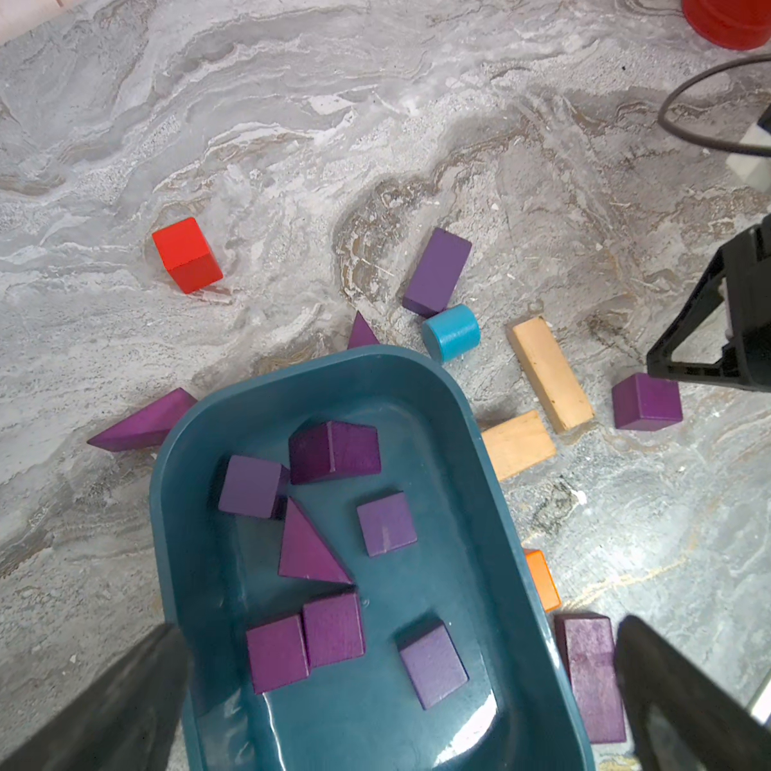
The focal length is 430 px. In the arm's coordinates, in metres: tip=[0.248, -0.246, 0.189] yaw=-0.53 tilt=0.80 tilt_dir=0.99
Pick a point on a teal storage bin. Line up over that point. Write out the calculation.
Teal storage bin: pixel (344, 721)
Going straight down, the gripper lands at: (386, 582)
Error right in the picture ≈ -0.022 m
Error up in the picture ≈ -0.066 m
Picture right, in the arm's axes = (cos(yaw), sin(yaw)) = (cos(-0.53), sin(-0.53)) = (0.863, -0.506)
Picture up, in the arm's axes = (-sin(yaw), cos(yaw)) = (0.506, 0.863)
Move = error right × picture right + error up × picture up = -0.022 × (0.863, -0.506) + (-0.066) × (0.506, 0.863) = (-0.052, -0.046) m
Goal = tip + move = (0.248, -0.246) + (-0.052, -0.046) = (0.196, -0.292) m
Length of the move = √((-0.052)² + (-0.046)²) = 0.069 m
Already lined up (within 0.02 m)? 0.069 ≥ 0.02, so no
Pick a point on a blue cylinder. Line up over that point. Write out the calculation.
Blue cylinder: pixel (451, 330)
Going straight down, the gripper lands at: (386, 582)
Error right in the picture ≈ 0.040 m
Error up in the picture ≈ 0.141 m
Picture right, in the arm's axes = (cos(yaw), sin(yaw)) = (cos(-0.53), sin(-0.53)) = (0.863, -0.506)
Picture up, in the arm's axes = (-sin(yaw), cos(yaw)) = (0.506, 0.863)
Move = error right × picture right + error up × picture up = 0.040 × (0.863, -0.506) + 0.141 × (0.506, 0.863) = (0.106, 0.101) m
Goal = tip + move = (0.248, -0.246) + (0.106, 0.101) = (0.354, -0.145) m
Length of the move = √(0.106² + 0.101²) = 0.146 m
Already lined up (within 0.02 m)? 0.146 ≥ 0.02, so no
